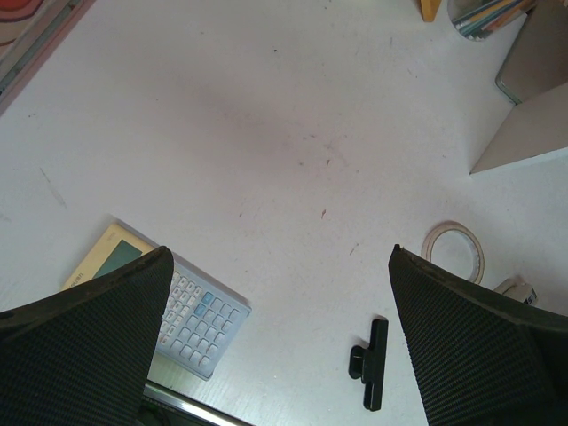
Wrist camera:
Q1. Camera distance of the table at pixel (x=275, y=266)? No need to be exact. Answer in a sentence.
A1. The z-distance from the camera to the table at pixel (x=275, y=266) is 38 cm.

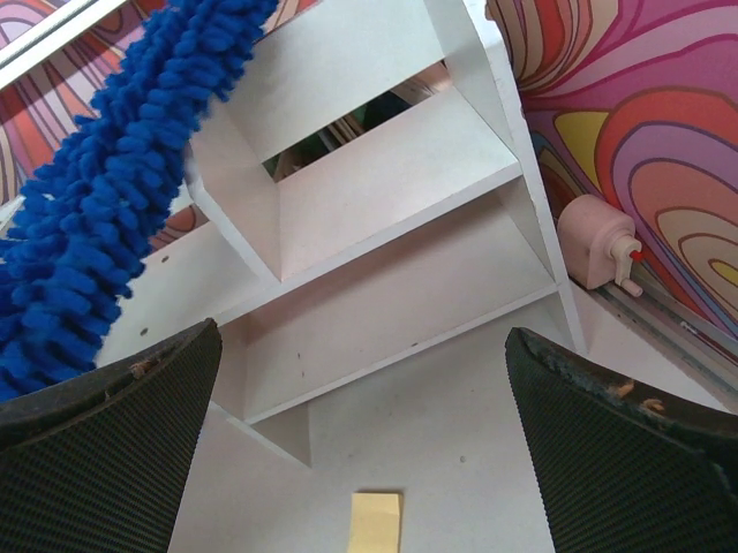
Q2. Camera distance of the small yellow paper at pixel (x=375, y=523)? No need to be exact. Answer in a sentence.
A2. The z-distance from the camera to the small yellow paper at pixel (x=375, y=523) is 43 cm.

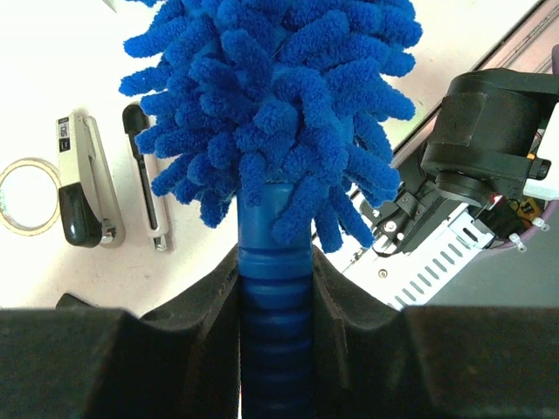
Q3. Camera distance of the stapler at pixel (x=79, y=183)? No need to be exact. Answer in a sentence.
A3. The z-distance from the camera to the stapler at pixel (x=79, y=183) is 35 cm.

